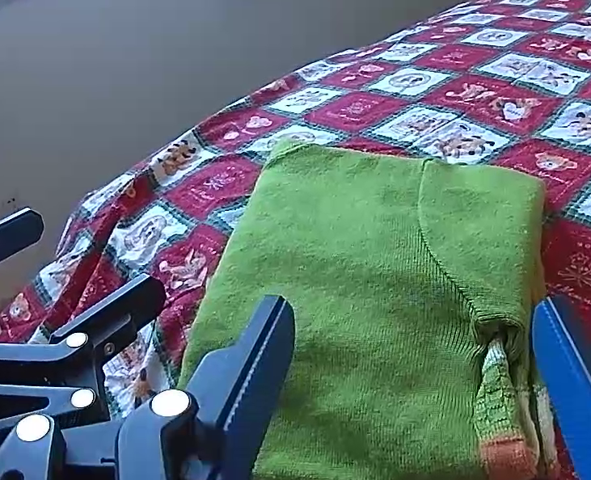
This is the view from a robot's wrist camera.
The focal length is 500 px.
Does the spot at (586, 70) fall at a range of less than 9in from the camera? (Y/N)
N

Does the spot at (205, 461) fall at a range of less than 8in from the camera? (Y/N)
Y

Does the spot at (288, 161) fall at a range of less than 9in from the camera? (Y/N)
N

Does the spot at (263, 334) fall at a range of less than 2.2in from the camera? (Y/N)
N

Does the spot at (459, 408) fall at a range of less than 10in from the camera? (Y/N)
Y

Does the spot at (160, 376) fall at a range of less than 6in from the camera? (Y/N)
N

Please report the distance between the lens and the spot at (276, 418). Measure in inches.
9.1

